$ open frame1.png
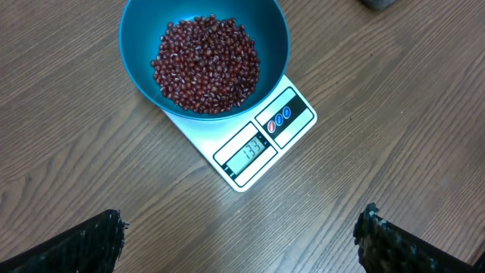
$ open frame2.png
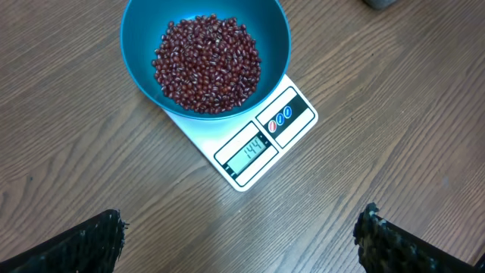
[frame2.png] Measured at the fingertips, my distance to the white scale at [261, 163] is 22.2 cm.
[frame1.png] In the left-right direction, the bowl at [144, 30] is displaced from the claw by 10.8 cm to the left.
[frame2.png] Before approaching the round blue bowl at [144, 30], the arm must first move 10.7 cm to the left and 5.9 cm up.
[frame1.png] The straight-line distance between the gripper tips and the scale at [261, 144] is 22.6 cm.
